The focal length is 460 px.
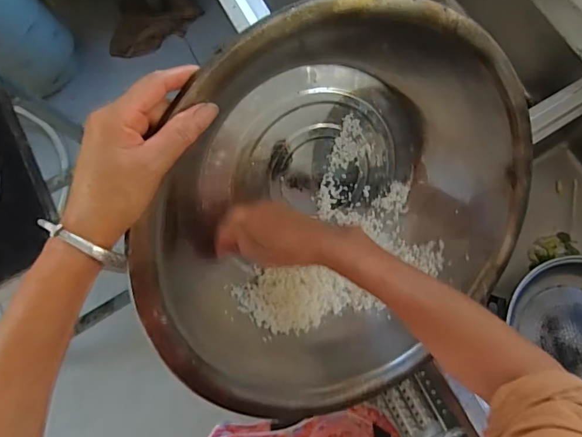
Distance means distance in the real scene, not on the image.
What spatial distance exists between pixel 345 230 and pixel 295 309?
15.2 cm

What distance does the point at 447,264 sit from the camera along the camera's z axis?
57.4cm

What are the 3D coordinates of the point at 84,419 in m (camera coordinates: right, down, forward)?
(-0.500, 0.491, 1.367)

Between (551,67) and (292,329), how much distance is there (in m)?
0.618

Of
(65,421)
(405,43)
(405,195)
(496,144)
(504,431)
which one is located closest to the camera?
(504,431)

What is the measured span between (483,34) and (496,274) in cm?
29.1

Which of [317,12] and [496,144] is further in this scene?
[496,144]

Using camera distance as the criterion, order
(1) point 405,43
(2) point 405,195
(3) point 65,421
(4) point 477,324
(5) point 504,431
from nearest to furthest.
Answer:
1. (5) point 504,431
2. (4) point 477,324
3. (1) point 405,43
4. (2) point 405,195
5. (3) point 65,421

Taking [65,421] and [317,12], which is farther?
[65,421]

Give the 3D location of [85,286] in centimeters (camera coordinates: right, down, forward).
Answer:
(-12.9, 4.0, 33.7)

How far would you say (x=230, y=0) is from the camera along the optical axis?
29.24 inches

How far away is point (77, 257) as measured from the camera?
0.325 m

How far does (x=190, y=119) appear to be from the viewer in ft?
1.071

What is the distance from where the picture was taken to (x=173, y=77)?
0.324m

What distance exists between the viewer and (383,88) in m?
0.528

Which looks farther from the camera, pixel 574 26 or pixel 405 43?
pixel 574 26

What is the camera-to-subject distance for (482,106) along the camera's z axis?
0.466 m

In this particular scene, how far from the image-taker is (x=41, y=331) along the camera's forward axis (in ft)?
1.084

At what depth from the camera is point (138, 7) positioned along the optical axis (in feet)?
5.319

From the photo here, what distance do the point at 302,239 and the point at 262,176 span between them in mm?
116

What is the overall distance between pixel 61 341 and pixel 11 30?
4.005ft

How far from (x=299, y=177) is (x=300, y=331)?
0.177m

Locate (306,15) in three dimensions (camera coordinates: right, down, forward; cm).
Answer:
(1.2, -15.4, 33.1)
